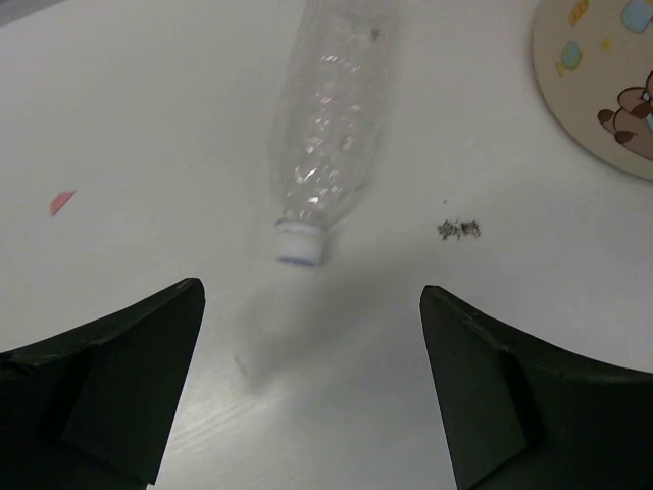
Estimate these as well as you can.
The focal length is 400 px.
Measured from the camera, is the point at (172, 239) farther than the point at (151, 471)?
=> yes
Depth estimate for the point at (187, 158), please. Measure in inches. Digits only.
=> 11.0
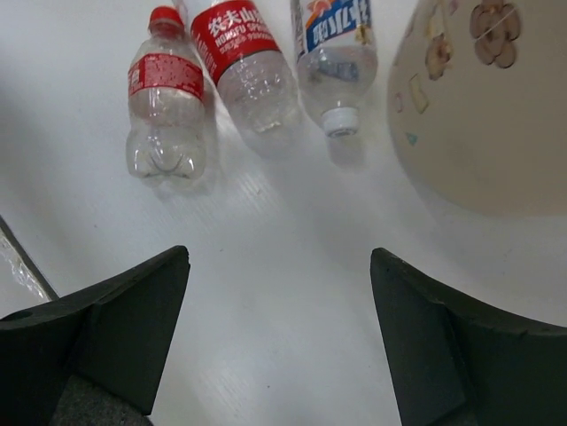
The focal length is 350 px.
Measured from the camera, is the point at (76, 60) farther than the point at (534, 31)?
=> yes
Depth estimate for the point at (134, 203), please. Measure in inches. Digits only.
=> 12.3
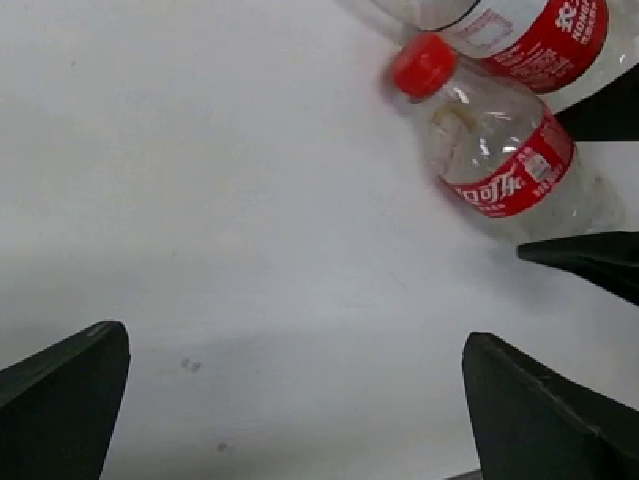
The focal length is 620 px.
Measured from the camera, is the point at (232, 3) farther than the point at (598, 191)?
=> no
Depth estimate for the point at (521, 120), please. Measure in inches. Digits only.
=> 12.0
